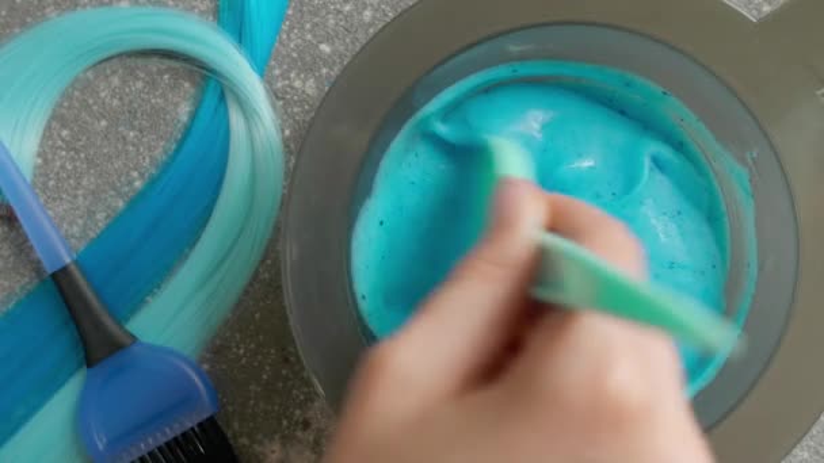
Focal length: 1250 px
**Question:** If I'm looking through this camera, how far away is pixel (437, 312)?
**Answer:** 0.402 m

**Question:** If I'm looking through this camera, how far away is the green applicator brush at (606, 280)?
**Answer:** 0.356 m

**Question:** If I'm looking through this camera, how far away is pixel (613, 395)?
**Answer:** 0.374 m

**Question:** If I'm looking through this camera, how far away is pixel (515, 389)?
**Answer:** 0.384 m

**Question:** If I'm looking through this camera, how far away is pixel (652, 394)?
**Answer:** 0.381 m

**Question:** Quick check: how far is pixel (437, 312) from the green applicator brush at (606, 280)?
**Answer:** 0.067 m

